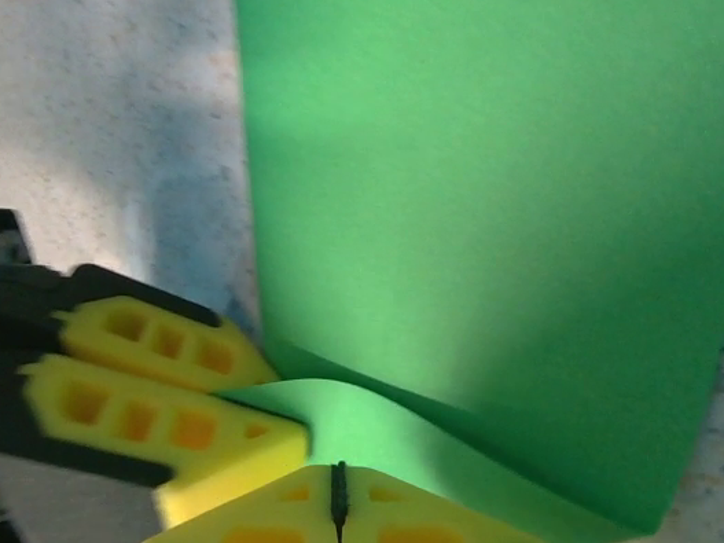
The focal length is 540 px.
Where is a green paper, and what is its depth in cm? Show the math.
Position in the image: (360, 428)
Endpoints: (235, 390), (609, 521)
Size in pixels = sqrt((609 - 235)**2 + (521 - 390)**2) = 396 px
Real size ~ 8.1 cm
Distance = focal length * real size / size in pixels = 540 * 8.1 / 396 = 11.0 cm
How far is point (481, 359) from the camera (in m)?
0.096
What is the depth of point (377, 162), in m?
0.107
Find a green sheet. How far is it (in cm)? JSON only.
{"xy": [510, 156], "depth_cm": 8.5}
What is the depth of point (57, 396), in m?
0.109
